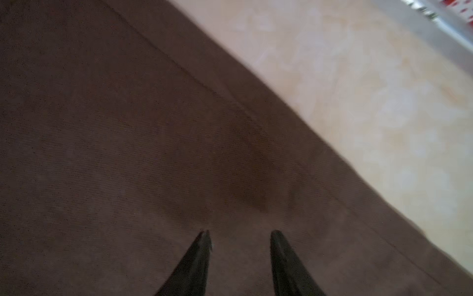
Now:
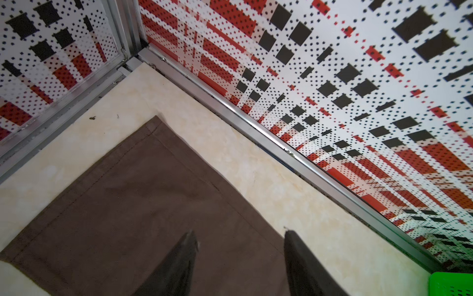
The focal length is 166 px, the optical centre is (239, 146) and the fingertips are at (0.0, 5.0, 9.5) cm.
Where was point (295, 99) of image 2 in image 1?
out of view
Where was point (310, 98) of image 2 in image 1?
out of view
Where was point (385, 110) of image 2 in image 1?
out of view
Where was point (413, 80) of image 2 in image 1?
out of view
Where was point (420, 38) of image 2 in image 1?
out of view
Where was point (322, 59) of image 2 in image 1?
out of view
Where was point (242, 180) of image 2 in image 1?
[303, 80]
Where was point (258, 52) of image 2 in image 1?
out of view
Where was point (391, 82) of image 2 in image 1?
out of view
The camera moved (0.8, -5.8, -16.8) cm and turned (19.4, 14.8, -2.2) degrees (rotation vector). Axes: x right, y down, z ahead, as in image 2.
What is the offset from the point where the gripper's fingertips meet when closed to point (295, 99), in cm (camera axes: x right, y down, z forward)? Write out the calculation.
Same point in image 1: out of view, so can't triangulate
Depth by eye ≈ 29.3 cm
Right of the camera ≈ 9.9 cm
Down from the camera ≈ -7.7 cm
From the fingertips = (right, down, depth) − fingertips = (9.9, -7.7, 29.3) − (0.0, 5.0, 9.5) = (9.9, -12.7, 19.8) cm
Between the fingers? no
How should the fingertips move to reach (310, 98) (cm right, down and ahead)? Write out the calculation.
Same point in image 1: out of view, so can't triangulate
Depth by eye ≈ 27.6 cm
Right of the camera ≈ 11.8 cm
Down from the camera ≈ -7.5 cm
From the fingertips = (right, down, depth) − fingertips = (11.8, -7.5, 27.6) − (0.0, 5.0, 9.5) = (11.8, -12.5, 18.1) cm
Between the fingers? no
